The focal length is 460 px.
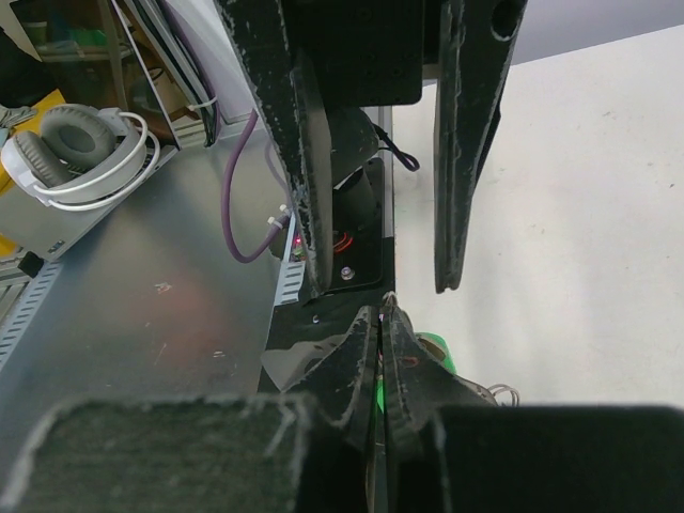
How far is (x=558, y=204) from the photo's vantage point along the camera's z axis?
437mm

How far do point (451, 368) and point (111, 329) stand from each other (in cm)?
38.5

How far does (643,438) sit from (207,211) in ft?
2.073

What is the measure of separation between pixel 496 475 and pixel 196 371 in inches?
18.11

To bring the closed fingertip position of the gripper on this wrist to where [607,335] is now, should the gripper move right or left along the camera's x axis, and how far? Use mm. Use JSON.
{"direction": "right", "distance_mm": 192}

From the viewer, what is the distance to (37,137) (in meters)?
0.714

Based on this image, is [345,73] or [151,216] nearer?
[345,73]

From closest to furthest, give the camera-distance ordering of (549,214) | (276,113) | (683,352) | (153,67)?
(276,113), (683,352), (549,214), (153,67)

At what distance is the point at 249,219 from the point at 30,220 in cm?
35.9

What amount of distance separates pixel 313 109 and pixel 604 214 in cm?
36.9

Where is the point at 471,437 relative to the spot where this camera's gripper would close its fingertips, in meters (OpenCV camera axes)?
(-0.004, -0.007, -0.118)

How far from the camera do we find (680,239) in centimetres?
36.7

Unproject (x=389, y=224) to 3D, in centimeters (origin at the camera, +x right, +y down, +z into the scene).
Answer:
(5.2, -3.4, 49.3)

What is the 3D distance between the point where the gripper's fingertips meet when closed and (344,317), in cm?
28.6

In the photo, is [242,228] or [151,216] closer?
[242,228]

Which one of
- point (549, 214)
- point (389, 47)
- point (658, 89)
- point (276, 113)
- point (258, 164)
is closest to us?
point (276, 113)

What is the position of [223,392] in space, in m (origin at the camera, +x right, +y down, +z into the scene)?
(-0.105, 0.123, 0.426)

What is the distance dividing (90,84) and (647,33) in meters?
0.832

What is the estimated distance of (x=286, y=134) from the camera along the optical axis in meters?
0.135

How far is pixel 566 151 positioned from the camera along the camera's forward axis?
482 millimetres

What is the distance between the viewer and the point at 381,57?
156mm

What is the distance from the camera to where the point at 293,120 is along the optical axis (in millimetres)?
133

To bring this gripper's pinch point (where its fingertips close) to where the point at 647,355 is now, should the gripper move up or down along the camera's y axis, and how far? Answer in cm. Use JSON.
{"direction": "down", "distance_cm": 5.3}

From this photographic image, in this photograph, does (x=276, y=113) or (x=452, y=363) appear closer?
(x=276, y=113)

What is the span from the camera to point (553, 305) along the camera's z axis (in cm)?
36.9

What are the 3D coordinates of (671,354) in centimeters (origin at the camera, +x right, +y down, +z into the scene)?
(23.9, 7.1, 31.1)

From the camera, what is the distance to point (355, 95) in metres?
0.168
